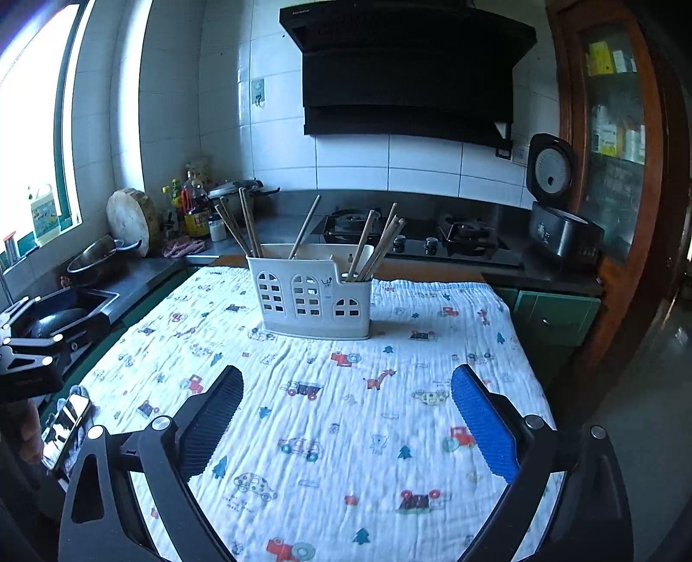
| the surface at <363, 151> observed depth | 105.9 centimeters |
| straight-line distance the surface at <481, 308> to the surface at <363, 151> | 88.6 centimeters |
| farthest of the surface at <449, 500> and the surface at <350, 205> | The surface at <350, 205> |
